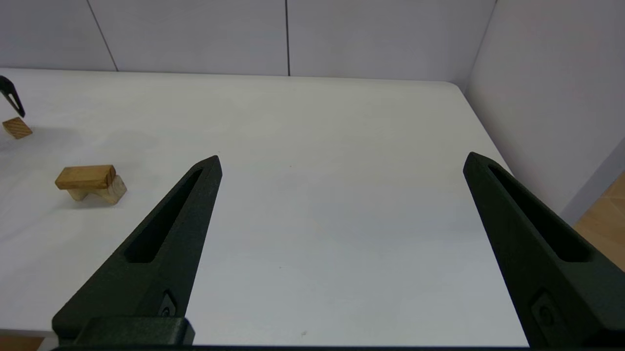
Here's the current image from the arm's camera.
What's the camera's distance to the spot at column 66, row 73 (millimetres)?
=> Estimated at 675 millimetres.
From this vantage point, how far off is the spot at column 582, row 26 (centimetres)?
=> Approximately 35.5 centimetres.
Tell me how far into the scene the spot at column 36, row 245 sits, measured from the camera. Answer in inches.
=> It's 13.7 inches away.
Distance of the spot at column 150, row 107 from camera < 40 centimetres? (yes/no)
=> no
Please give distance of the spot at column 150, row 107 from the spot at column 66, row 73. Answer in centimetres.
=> 28.0 centimetres or so.
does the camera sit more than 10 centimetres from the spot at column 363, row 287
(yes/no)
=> yes
